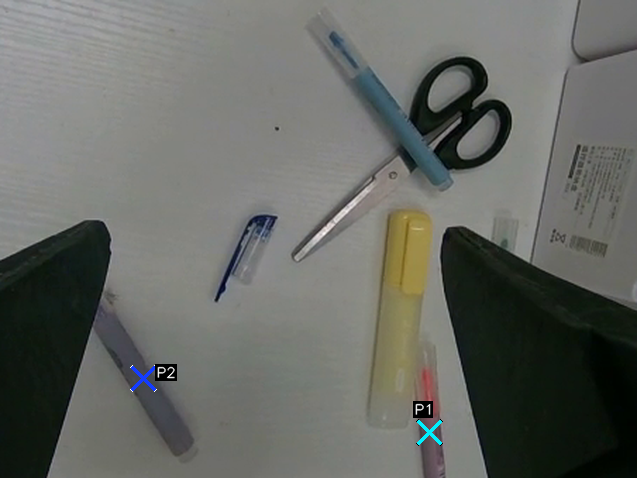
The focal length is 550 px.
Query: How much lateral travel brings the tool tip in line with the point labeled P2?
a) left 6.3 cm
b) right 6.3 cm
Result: a
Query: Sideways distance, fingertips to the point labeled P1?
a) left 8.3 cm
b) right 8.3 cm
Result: b
